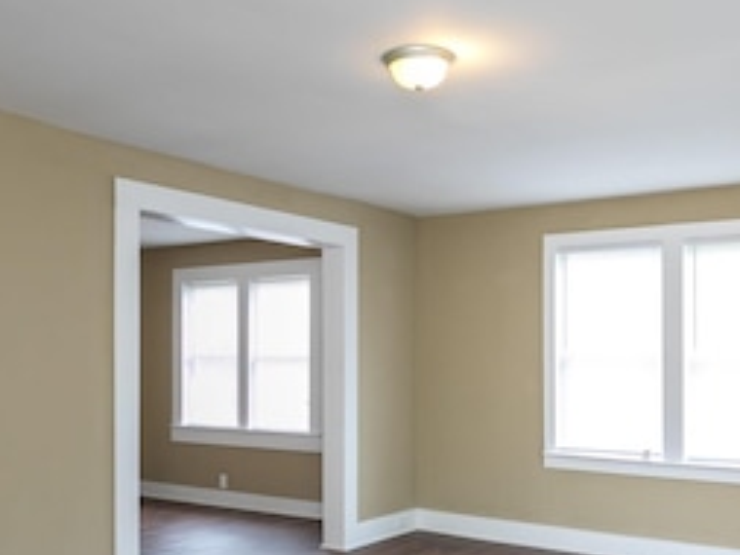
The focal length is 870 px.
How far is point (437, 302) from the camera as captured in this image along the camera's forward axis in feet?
22.3

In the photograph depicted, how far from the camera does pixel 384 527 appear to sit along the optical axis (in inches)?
253

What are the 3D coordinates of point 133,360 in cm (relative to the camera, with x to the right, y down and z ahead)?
(-125, 46, 473)

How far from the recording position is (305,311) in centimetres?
791

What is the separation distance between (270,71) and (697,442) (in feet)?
12.1

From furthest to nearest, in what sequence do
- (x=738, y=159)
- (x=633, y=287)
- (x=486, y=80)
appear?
(x=633, y=287) > (x=738, y=159) > (x=486, y=80)

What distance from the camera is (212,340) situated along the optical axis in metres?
8.47

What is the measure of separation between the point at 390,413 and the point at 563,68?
12.1 ft

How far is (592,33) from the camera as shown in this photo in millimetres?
3105

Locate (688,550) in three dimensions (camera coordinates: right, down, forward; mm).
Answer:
(2100, 1795, 5371)

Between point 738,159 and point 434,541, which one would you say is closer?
point 738,159

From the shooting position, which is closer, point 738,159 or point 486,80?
point 486,80

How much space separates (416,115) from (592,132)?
91cm

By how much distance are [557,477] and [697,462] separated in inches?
40.7

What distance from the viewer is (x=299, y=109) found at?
4.14m

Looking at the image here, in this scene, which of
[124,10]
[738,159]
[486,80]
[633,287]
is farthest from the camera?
[633,287]

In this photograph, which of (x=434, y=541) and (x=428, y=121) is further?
(x=434, y=541)

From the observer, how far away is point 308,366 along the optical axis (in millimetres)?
7832

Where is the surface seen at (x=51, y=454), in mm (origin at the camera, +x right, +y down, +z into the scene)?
(-1570, 896, 4377)

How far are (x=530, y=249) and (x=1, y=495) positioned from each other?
12.6ft

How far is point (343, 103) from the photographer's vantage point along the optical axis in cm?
402

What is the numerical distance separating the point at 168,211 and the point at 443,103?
73.4 inches

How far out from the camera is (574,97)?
382 centimetres
